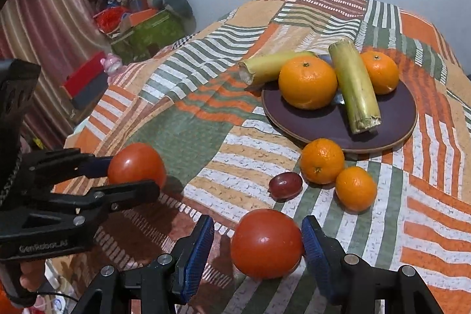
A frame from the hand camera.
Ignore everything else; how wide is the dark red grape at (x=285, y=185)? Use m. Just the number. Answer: 0.028
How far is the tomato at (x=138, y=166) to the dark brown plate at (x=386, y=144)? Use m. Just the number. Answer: 0.210
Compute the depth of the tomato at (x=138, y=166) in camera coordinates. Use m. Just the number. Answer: 0.127
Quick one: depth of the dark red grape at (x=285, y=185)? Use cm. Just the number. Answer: 15.3
